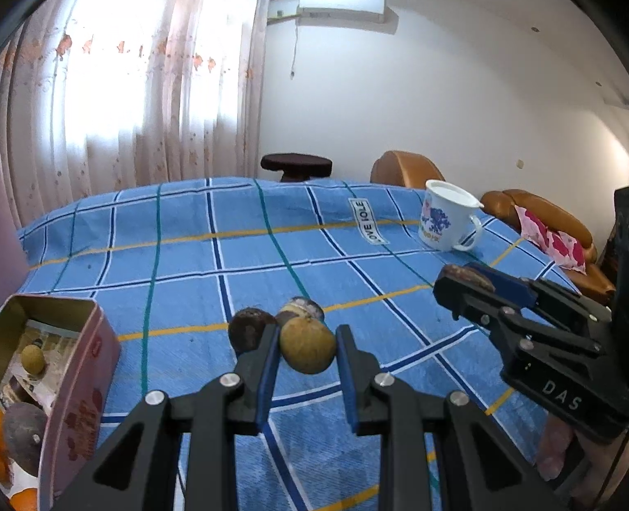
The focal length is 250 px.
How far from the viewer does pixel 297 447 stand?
118 millimetres

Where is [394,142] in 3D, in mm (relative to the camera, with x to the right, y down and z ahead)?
(788, -1114, 2193)

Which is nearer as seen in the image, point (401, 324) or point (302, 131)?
point (401, 324)

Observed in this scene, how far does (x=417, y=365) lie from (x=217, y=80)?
80.68 inches

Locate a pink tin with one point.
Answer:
[79, 383]

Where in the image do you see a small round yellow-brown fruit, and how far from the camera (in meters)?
[307,349], 0.105 meters

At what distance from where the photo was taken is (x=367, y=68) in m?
1.87

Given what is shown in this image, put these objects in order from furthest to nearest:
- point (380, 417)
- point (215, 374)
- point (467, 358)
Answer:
point (467, 358) > point (215, 374) > point (380, 417)

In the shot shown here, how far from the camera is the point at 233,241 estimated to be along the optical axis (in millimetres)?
316

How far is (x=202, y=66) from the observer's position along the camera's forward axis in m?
1.18

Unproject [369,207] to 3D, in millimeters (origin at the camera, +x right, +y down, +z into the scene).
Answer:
(90, -80, 403)

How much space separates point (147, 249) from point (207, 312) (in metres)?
0.15

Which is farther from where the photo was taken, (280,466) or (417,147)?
(417,147)

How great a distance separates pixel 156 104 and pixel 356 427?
144.9 cm

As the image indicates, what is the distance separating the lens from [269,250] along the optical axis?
31.0 cm

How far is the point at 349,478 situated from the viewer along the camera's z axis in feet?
0.33

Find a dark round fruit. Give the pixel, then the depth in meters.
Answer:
(249, 331), 0.164 meters

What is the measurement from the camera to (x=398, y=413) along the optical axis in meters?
0.06

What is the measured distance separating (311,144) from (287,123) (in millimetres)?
326

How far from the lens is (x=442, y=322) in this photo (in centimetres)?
22.4
